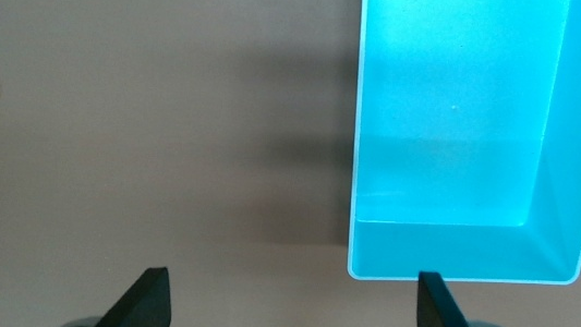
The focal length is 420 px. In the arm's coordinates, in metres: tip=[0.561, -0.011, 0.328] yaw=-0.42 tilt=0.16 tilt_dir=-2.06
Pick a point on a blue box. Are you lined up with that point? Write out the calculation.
Blue box: at (498, 55)
Going straight down, the gripper lands at: (315, 102)
Offset right in the picture ≈ 0.205 m
Offset up in the picture ≈ 0.051 m
Picture right, in the arm's axes = (cos(yaw), sin(yaw)) = (cos(-0.42), sin(-0.42)) = (0.913, -0.408)
Picture up, in the arm's axes = (-sin(yaw), cos(yaw)) = (0.408, 0.913)
Move = offset right * picture right + offset up * picture up = 0.205 * (0.913, -0.408) + 0.051 * (0.408, 0.913) = (0.208, -0.037) m
Target = tip + move = (0.561, -0.011) + (0.208, -0.037) = (0.769, -0.048) m
Length of the move = sqrt(0.208^2 + (-0.037)^2) = 0.211 m
Lined up (within 0.02 m)? 0.211 >= 0.02, so no
